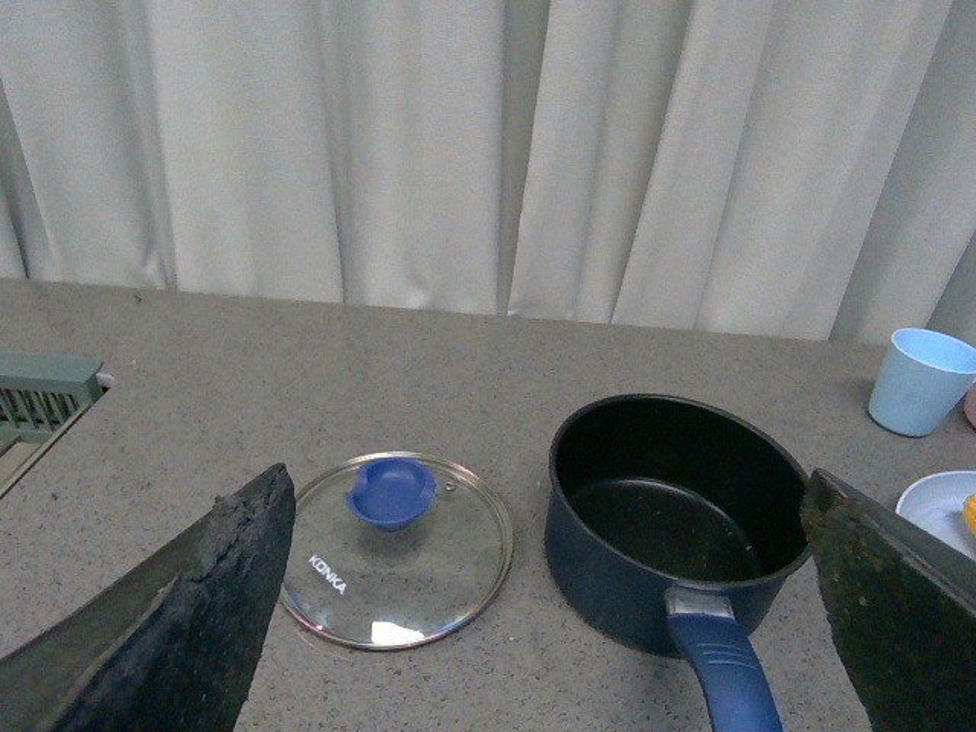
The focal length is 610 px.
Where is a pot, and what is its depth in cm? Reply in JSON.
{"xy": [676, 540], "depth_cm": 44.7}
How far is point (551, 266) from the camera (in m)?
0.684
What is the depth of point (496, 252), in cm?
68.3
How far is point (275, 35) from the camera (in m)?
0.573
